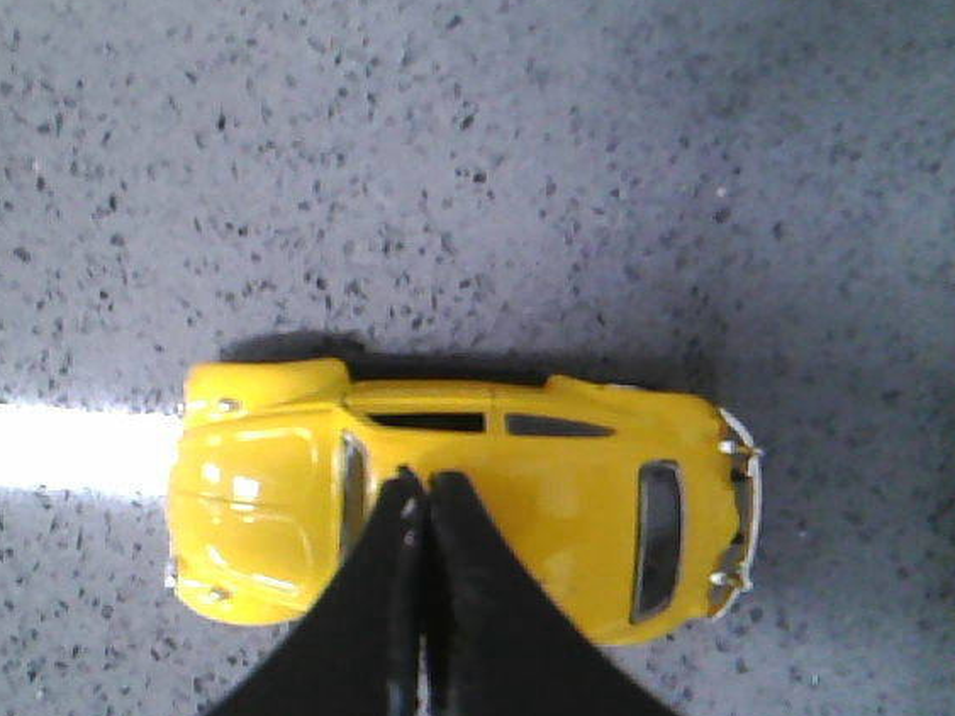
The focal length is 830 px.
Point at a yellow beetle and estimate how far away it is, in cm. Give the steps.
Pixel: (621, 489)
Endpoints: (169, 485), (759, 516)
Size in pixels = √((759 − 169)² + (516 − 485)²) = 591 px
True size ≈ 10.4 cm
Distance from the camera = focal length × true size ÷ size in pixels = 830 × 10.4 ÷ 591 = 14.6 cm
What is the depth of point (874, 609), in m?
0.172
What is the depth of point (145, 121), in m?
0.165
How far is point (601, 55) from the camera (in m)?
0.163
